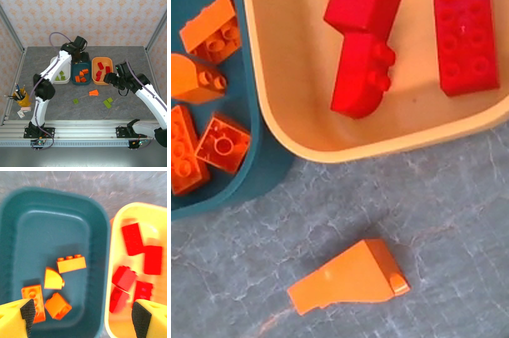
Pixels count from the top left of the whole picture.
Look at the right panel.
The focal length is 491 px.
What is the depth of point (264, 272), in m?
0.362
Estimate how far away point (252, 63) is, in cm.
28.6
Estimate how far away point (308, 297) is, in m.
0.310
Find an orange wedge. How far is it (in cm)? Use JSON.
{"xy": [348, 278], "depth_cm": 29.8}
